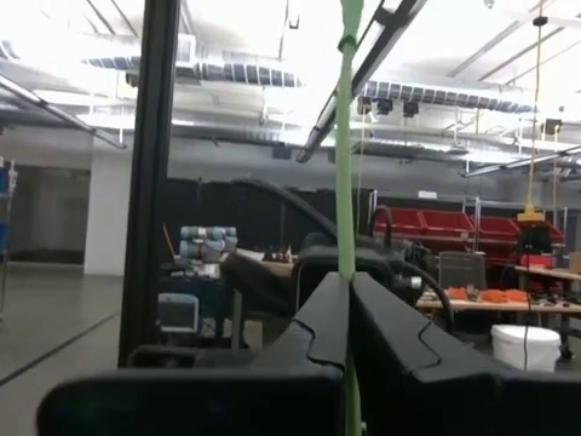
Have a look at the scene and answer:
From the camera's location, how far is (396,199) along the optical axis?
4.41 metres

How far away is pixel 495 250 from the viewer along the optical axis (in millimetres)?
4283

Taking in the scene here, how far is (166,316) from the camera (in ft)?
7.92

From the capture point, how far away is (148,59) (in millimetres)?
505

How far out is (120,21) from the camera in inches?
147.27

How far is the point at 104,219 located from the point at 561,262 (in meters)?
5.50

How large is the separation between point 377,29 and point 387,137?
9.089 feet

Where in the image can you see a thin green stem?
(347, 144)

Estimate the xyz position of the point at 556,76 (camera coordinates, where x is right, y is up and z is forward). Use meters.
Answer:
(2.739, 1.454, 3.861)

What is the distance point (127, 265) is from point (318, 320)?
47.7 centimetres

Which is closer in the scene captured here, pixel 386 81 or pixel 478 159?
pixel 386 81

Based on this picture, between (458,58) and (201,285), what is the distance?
3286 mm

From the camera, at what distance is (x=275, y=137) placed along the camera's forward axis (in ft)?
15.92

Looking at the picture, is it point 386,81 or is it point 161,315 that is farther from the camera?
point 386,81

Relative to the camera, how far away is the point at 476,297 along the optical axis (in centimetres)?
305.1

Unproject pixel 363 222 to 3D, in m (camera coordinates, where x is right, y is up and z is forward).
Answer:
(0.839, -0.049, 4.425)

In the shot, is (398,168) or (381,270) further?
(398,168)

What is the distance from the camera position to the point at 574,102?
3997 millimetres
